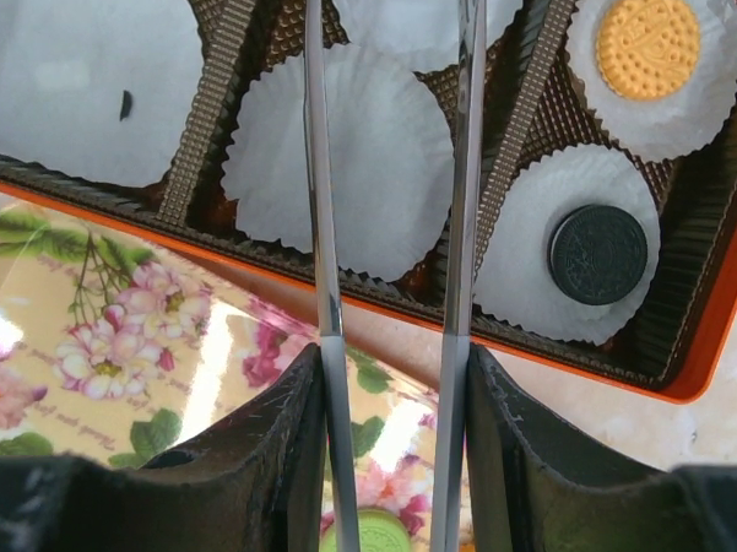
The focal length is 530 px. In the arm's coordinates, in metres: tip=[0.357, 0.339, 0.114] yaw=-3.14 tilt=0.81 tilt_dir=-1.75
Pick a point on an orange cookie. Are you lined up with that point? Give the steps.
Orange cookie: pixel (648, 39)
Spot straight below the gripper: (365, 312)
Gap right in the image ≈ 0.124 m
Gap up in the image ≈ 0.123 m
Image right, in the arm's axes = (cos(yaw), sin(yaw)) = (cos(-3.14), sin(-3.14)) = (-1.000, -0.002)
Image up, in the arm's axes = (-sin(yaw), cos(yaw)) = (0.002, -1.000)
Move = gap right × image right + gap up × image up = 0.124 × (-1.000, -0.002) + 0.123 × (0.002, -1.000) = (-0.124, -0.123) m
Target = tip + move = (0.357, 0.339) + (-0.124, -0.123) = (0.233, 0.216) m
Distance to move = √((-0.124)² + (-0.123)²) = 0.175 m
Lined up (within 0.02 m)? 0.175 ≥ 0.02, so no
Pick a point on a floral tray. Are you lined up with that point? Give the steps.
Floral tray: pixel (92, 348)
Spot straight below the gripper: (365, 312)
Gap right in the image ≈ -0.112 m
Gap up in the image ≈ -0.012 m
Image right, in the arm's axes = (cos(yaw), sin(yaw)) = (cos(-3.14), sin(-3.14)) = (-1.000, -0.002)
Image up, in the arm's axes = (-sin(yaw), cos(yaw)) = (0.002, -1.000)
Move = gap right × image right + gap up × image up = -0.112 × (-1.000, -0.002) + (-0.012) × (0.002, -1.000) = (0.112, 0.012) m
Target = tip + move = (0.357, 0.339) + (0.112, 0.012) = (0.469, 0.351) m
Distance to move = √(0.112² + 0.012²) = 0.113 m
Lined up (within 0.02 m)? 0.113 ≥ 0.02, so no
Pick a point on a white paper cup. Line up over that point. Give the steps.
White paper cup: pixel (391, 158)
Spot straight below the gripper: (365, 312)
Gap right in the image ≈ 0.009 m
Gap up in the image ≈ 0.067 m
Image right, in the arm's axes = (cos(yaw), sin(yaw)) = (cos(-3.14), sin(-3.14)) = (-1.000, -0.002)
Image up, in the arm's axes = (-sin(yaw), cos(yaw)) = (0.002, -1.000)
Move = gap right × image right + gap up × image up = 0.009 × (-1.000, -0.002) + 0.067 × (0.002, -1.000) = (-0.009, -0.067) m
Target = tip + move = (0.357, 0.339) + (-0.009, -0.067) = (0.348, 0.272) m
Distance to move = √((-0.009)² + (-0.067)²) = 0.068 m
Already lined up (within 0.02 m)? 0.068 ≥ 0.02, so no
